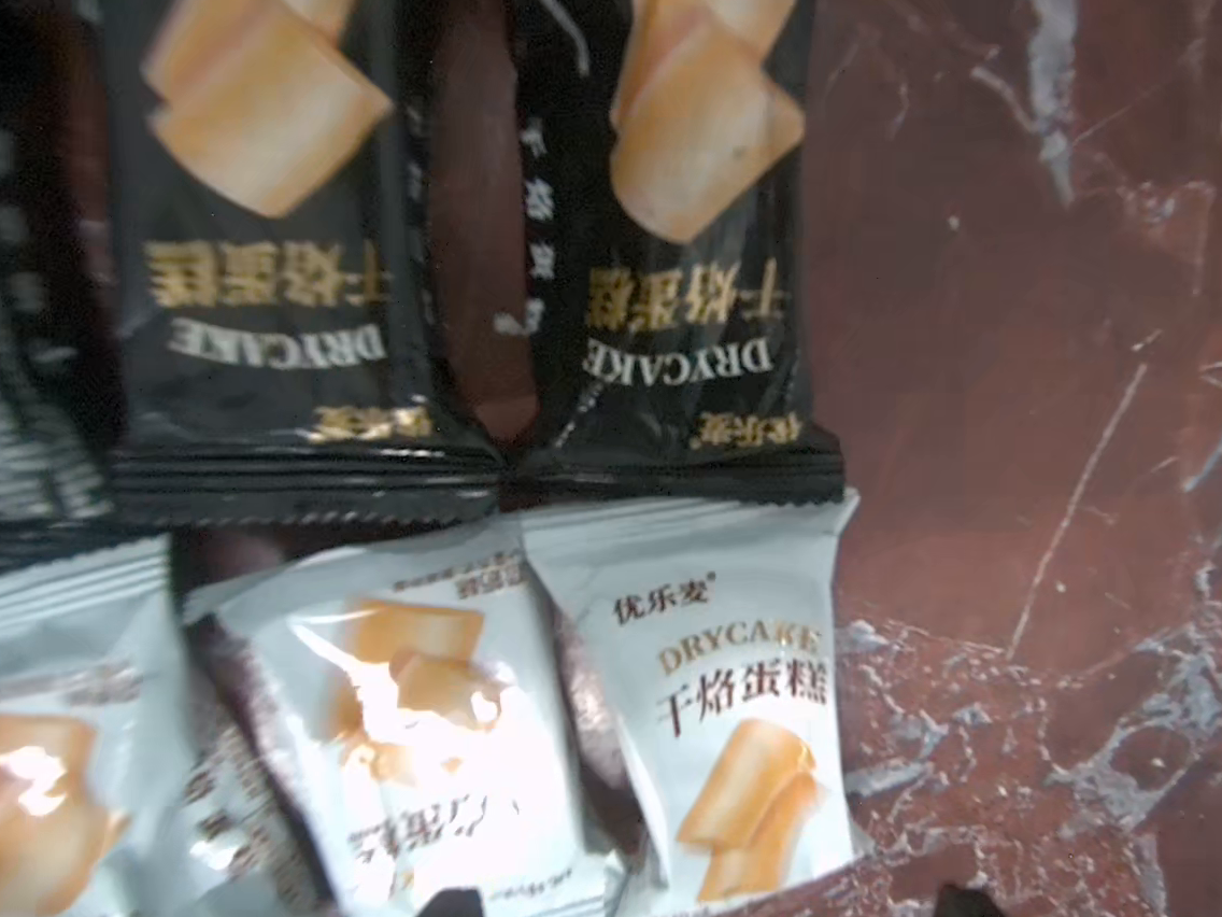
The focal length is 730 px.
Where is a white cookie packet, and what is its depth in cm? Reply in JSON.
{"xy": [383, 649], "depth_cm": 11.2}
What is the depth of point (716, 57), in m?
0.09
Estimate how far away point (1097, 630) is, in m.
0.16
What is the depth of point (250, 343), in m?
0.10
